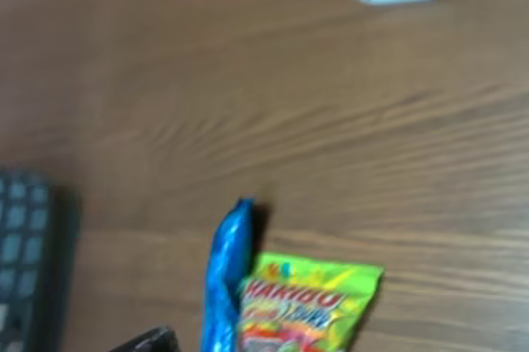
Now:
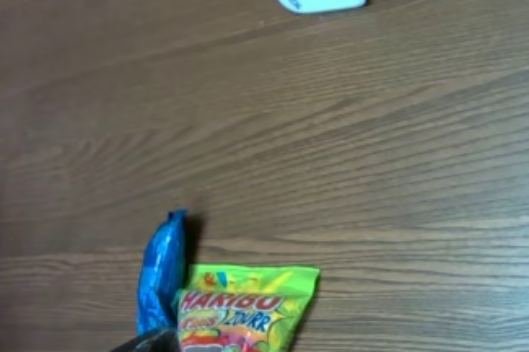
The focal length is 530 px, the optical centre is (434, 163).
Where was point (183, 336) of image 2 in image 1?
[243, 328]
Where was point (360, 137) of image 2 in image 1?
[429, 135]
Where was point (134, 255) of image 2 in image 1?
[204, 239]
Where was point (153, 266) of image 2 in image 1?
[221, 253]
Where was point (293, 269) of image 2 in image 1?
[356, 267]
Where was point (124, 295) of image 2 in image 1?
[194, 278]
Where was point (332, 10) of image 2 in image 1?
[406, 0]
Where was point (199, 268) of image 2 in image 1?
[264, 257]
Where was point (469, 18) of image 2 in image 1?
out of view
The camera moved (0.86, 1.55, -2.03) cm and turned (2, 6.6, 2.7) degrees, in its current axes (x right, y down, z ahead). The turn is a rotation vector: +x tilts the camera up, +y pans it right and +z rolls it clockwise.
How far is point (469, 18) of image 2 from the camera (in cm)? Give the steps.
Match in image 1: out of view, so can't triangulate
Depth by eye ≈ 46.2 cm
